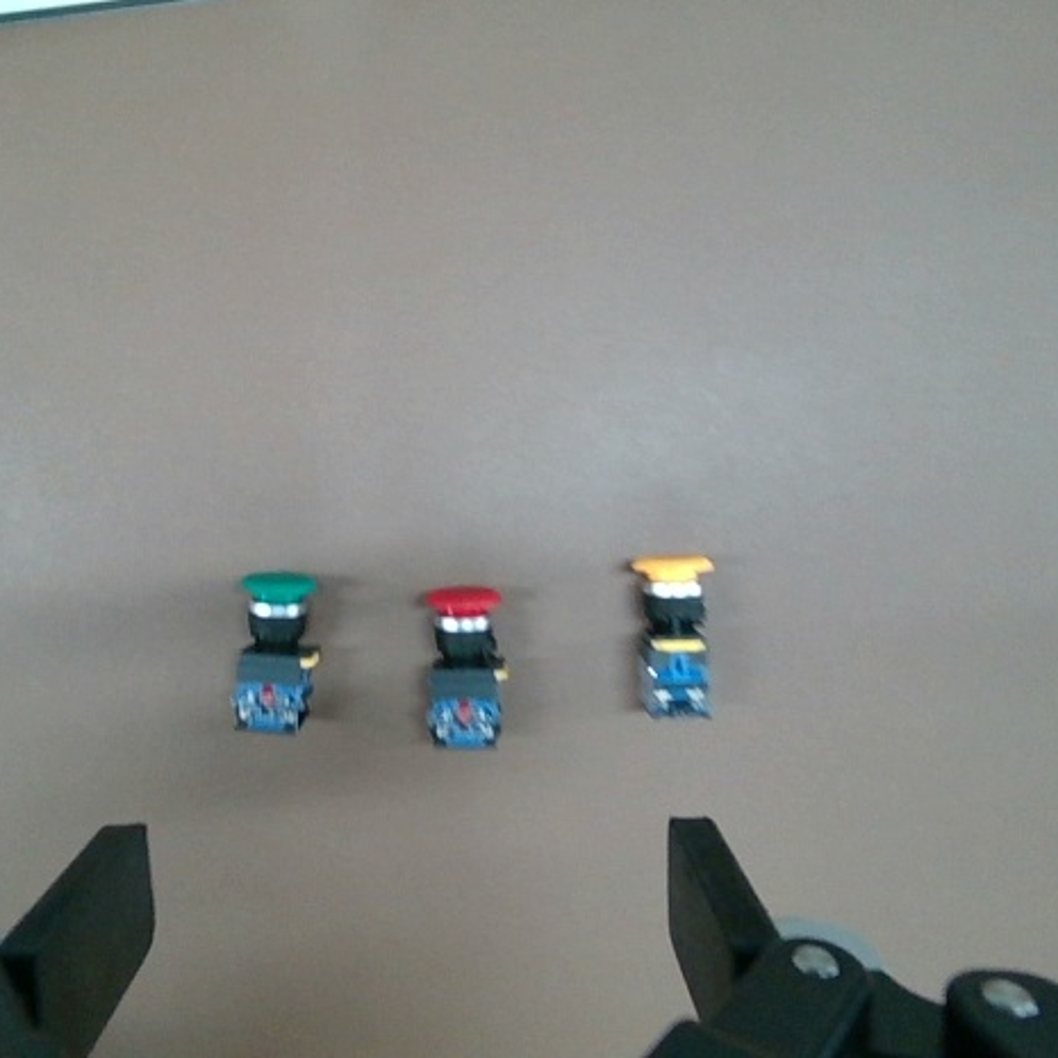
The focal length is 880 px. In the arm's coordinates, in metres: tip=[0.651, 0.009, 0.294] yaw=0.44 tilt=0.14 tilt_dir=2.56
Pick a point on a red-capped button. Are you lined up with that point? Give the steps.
Red-capped button: at (465, 601)
Spot straight below the gripper: (482, 638)
Offset right in the image ≈ -0.008 m
Offset up in the image ≈ 0.018 m
Image right, in the arm's axes = (cos(yaw), sin(yaw)) = (cos(0.44), sin(0.44)) = (0.905, 0.426)
Image up, in the arm's axes = (-sin(yaw), cos(yaw)) = (-0.426, 0.905)
Move = offset right × image right + offset up × image up = -0.008 × (0.905, 0.426) + 0.018 × (-0.426, 0.905) = (-0.015, 0.013) m
Goal = tip + move = (0.651, 0.009) + (-0.015, 0.013) = (0.636, 0.022) m
Distance to move = √((-0.015)² + 0.013²) = 0.01985 m
Lined up (within 0.02 m)? 0.01985 < 0.02, so yes
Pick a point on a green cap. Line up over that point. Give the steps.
Green cap: at (283, 590)
Spot straight below the gripper: (482, 638)
Offset right in the image ≈ -0.099 m
Offset up in the image ≈ 0.024 m
Image right, in the arm's axes = (cos(yaw), sin(yaw)) = (cos(0.44), sin(0.44)) = (0.905, 0.426)
Image up, in the arm's axes = (-sin(yaw), cos(yaw)) = (-0.426, 0.905)
Move = offset right × image right + offset up × image up = -0.099 × (0.905, 0.426) + 0.024 × (-0.426, 0.905) = (-0.100, -0.020) m
Goal = tip + move = (0.651, 0.009) + (-0.100, -0.020) = (0.551, -0.011) m
Distance to move = √((-0.100)² + (-0.020)²) = 0.102 m
Lined up to begin with (within 0.02 m)? 0.102 ≥ 0.02, so no
